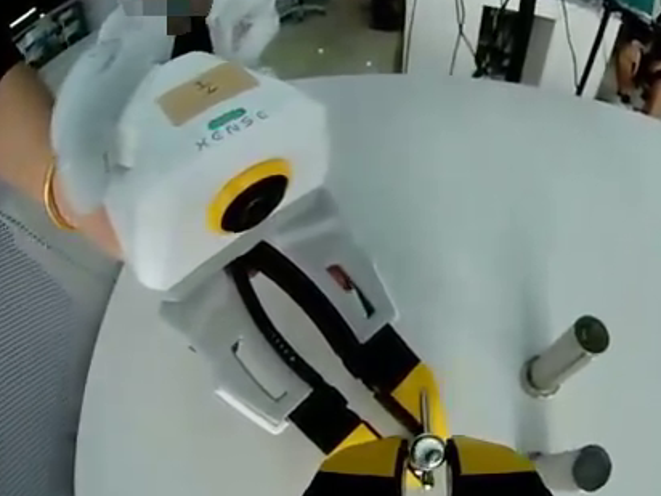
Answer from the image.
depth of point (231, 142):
7.1 centimetres.
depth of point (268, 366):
11.9 centimetres.
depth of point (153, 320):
22.8 centimetres.
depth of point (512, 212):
23.6 centimetres.
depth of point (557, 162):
26.9 centimetres.
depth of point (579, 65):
128.1 centimetres.
